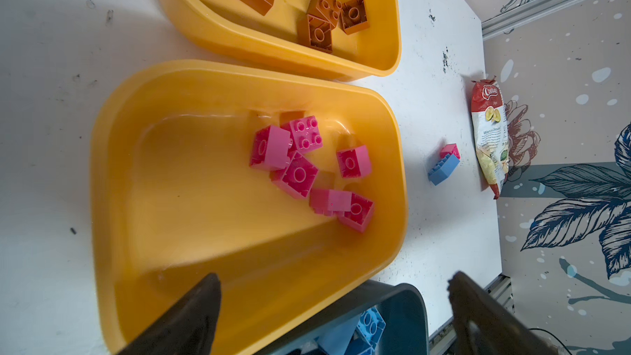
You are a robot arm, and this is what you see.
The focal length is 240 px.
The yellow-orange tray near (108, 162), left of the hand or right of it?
left

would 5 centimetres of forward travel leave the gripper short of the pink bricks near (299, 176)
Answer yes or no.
yes

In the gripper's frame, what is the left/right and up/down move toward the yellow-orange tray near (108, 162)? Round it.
10 centimetres left and 4 centimetres up

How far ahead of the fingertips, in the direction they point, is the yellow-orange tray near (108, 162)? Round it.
about 3 centimetres

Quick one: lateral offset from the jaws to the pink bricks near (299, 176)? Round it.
3 centimetres left

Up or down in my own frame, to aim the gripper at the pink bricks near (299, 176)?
down

